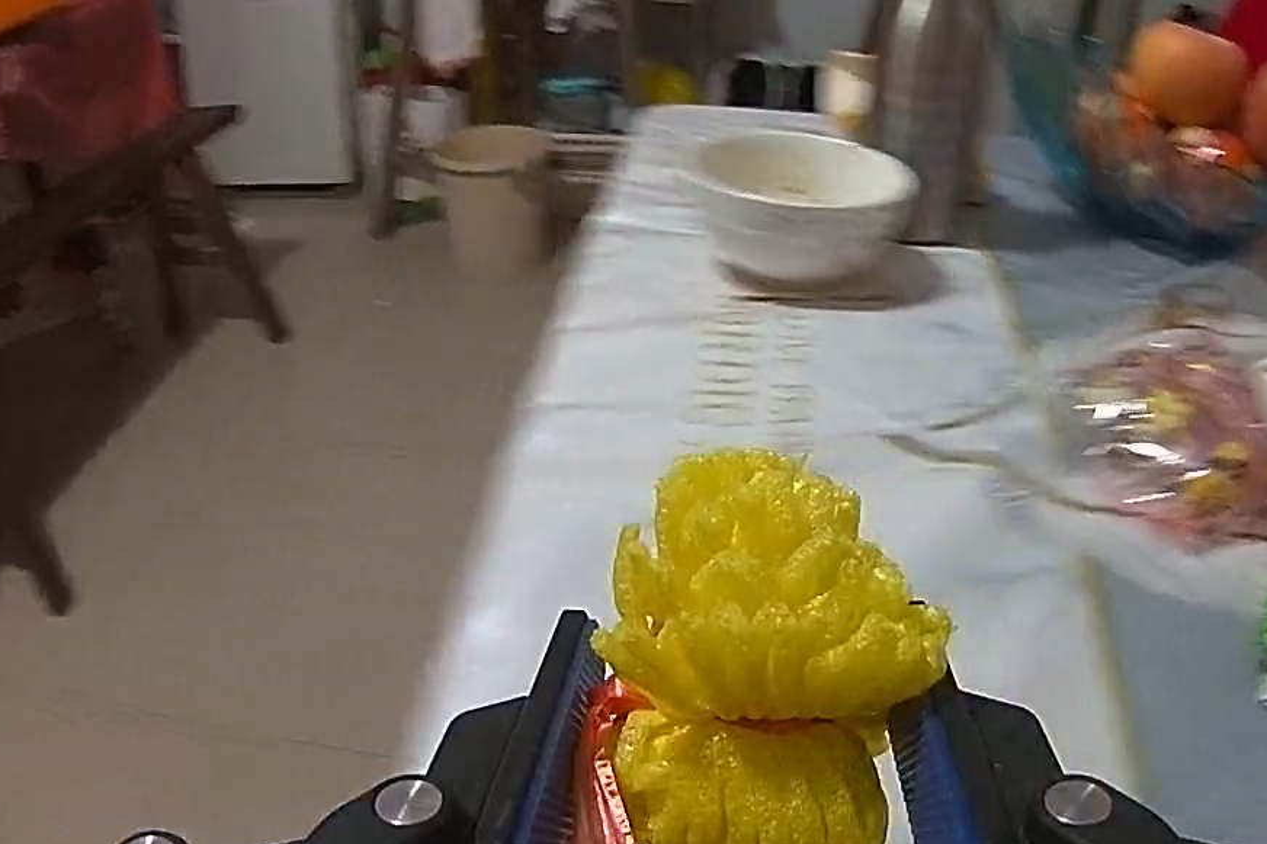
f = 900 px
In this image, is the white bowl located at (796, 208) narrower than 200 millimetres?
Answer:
yes
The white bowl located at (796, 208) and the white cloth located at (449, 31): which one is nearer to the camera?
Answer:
the white bowl
